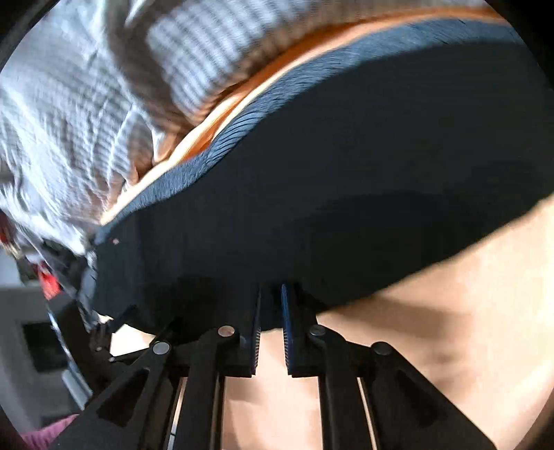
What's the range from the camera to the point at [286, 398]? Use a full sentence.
By my estimate, the point at [286, 398] is 13.3 centimeters from the camera.
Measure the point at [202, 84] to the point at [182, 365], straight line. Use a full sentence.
Measured point to point, the point at [202, 84] and the point at [182, 365] are 21.5 centimeters apart.
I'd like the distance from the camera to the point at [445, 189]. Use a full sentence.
The distance between the camera and the point at [445, 189] comes out to 9.0 centimeters.
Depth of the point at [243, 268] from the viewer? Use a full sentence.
The point at [243, 268] sits 15.5 centimeters from the camera.
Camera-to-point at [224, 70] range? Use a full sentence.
The range from the camera to the point at [224, 70] is 14.3 centimeters.
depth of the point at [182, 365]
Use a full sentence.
From the lens, the point at [182, 365] is about 6.1 centimeters away.
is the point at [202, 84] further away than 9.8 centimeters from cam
Yes
